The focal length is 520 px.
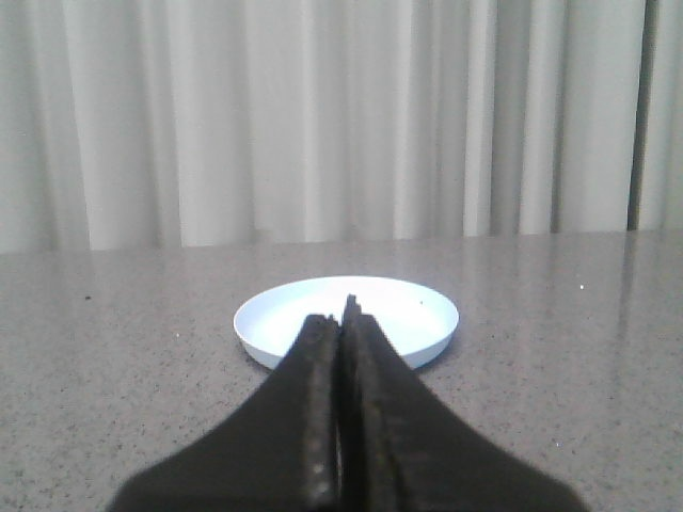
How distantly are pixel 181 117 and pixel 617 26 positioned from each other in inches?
24.05

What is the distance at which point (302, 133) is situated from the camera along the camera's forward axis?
73.6 centimetres

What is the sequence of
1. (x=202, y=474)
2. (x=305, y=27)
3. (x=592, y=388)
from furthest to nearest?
(x=305, y=27) > (x=592, y=388) > (x=202, y=474)

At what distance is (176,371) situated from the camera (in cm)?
38.7

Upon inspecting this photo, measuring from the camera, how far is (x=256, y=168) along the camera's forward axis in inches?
29.60

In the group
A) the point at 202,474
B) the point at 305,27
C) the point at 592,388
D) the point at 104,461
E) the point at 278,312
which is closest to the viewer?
the point at 202,474

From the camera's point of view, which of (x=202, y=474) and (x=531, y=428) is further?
(x=531, y=428)

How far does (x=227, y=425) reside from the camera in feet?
0.240

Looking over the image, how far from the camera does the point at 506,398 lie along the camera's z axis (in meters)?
0.337

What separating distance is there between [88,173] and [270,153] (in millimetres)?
250

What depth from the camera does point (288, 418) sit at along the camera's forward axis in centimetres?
7.5

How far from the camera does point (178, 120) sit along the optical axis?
0.721 m

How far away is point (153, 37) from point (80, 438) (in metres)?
0.565

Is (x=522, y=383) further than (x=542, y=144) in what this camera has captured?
No

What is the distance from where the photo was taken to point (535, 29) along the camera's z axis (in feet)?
2.379

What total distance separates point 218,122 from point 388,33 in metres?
0.263

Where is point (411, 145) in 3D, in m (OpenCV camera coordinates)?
(0.097, -0.122, 0.737)

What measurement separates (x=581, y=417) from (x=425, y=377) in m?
0.100

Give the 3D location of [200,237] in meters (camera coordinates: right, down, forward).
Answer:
(-0.206, 0.007, 0.758)

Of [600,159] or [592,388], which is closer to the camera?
[592,388]

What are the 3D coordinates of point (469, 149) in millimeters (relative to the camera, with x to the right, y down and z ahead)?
(182, -119, 753)

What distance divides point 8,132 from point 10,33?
0.432 ft

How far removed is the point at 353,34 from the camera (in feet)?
2.369
